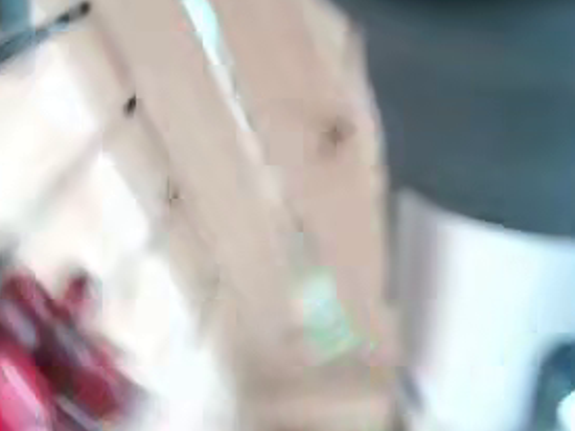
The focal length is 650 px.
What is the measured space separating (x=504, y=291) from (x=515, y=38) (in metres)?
0.040

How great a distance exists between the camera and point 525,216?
0.271 feet

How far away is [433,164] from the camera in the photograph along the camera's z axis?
0.081 m

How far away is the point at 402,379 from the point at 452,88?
64 mm

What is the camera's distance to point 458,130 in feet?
0.249

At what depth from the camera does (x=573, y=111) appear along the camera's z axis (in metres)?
0.070

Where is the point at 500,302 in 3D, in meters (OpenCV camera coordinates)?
(0.028, 0.011, 0.095)

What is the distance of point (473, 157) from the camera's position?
7.8cm

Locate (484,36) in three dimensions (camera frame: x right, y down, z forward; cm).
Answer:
(1.8, -1.7, 6.4)

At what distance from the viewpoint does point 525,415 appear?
0.114m

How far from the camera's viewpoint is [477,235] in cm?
8.7

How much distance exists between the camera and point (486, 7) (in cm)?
6.3

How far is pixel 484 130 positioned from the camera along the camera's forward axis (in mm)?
75

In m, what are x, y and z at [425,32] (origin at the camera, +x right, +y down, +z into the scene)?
(0.013, -0.018, 0.066)
